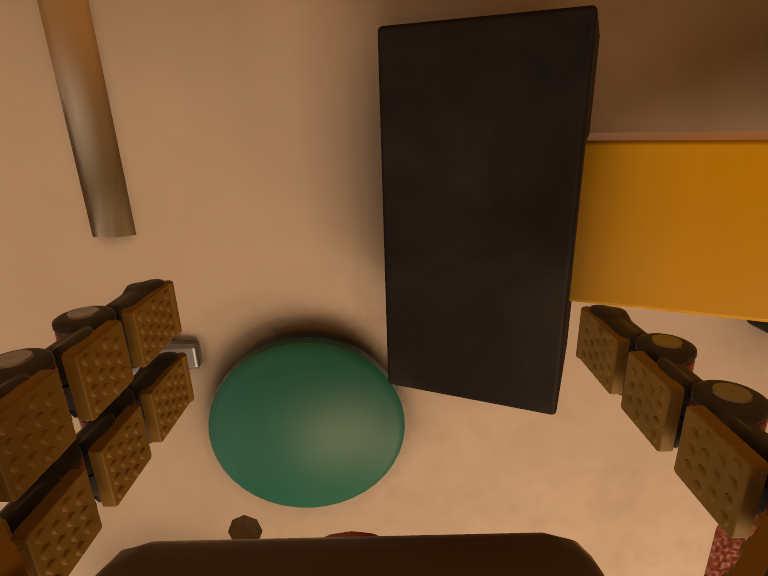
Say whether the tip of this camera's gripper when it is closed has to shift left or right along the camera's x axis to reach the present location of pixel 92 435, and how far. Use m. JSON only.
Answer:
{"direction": "left", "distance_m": 0.073}

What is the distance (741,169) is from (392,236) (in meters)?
0.135

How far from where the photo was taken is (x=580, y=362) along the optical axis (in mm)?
341

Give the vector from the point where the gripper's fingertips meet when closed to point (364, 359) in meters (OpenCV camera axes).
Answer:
(-0.011, 0.028, 0.139)

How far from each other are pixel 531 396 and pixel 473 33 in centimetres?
14.9

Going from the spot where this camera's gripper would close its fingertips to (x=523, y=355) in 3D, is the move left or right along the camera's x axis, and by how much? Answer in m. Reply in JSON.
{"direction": "right", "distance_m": 0.061}

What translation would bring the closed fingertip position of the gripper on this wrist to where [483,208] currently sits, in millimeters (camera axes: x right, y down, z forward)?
(41, -48, 32)

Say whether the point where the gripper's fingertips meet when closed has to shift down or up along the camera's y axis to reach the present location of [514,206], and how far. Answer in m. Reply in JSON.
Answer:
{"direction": "up", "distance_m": 0.048}

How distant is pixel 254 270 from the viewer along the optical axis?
0.301 metres

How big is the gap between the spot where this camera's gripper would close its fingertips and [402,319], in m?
0.064

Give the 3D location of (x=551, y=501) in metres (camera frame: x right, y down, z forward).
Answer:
(0.128, 0.164, 0.381)

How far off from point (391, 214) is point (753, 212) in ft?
0.456

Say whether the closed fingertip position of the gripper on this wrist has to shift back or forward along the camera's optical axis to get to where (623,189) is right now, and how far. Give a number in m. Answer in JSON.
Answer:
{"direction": "forward", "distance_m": 0.033}

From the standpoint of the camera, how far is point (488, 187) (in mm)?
197

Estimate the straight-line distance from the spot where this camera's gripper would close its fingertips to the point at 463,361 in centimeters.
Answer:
7.1

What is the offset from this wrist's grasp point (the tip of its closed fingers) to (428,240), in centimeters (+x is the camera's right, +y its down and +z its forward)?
(2.0, -3.6, 4.6)

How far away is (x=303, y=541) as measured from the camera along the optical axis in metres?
0.031

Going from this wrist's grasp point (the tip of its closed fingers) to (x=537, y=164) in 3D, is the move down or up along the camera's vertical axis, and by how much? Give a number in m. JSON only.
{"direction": "up", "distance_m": 0.062}

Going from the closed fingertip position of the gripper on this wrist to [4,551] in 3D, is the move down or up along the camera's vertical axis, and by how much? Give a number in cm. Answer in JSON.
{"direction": "down", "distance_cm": 1.7}

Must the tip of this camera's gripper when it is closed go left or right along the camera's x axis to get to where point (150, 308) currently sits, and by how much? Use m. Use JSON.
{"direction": "left", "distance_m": 0.067}
